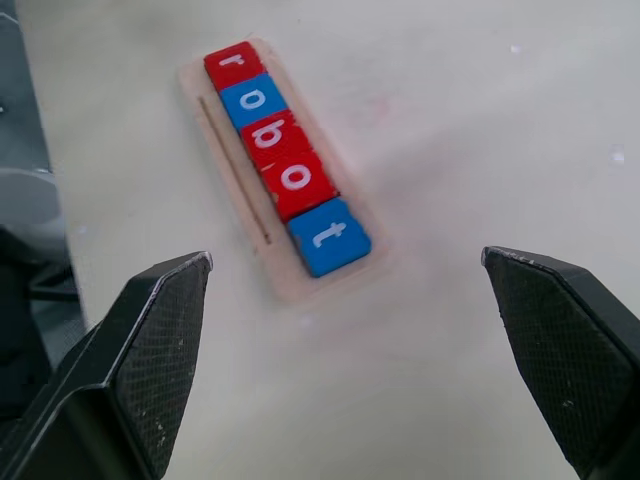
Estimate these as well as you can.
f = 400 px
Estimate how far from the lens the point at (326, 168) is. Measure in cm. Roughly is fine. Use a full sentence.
The estimated depth of the point at (326, 168) from the camera is 21cm.

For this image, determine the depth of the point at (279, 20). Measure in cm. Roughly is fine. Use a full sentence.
From the viewpoint of this photo, the point at (279, 20) is 26cm away.

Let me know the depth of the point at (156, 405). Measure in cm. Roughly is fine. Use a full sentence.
Looking through the camera, the point at (156, 405) is about 7cm away.

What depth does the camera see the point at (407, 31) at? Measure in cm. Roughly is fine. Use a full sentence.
The camera sees the point at (407, 31) at a depth of 25cm.

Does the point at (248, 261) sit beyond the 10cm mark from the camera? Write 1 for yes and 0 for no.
1

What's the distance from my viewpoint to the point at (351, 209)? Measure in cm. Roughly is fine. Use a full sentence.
From the viewpoint of this photo, the point at (351, 209) is 20cm away.

